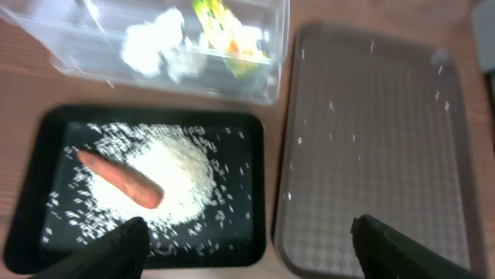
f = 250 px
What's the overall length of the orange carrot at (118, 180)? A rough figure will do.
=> 12 cm.
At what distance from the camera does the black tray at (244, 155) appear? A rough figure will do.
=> 36 cm.
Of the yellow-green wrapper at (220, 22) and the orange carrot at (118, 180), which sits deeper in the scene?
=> The yellow-green wrapper.
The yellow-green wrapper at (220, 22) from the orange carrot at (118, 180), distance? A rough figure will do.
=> 26 cm.
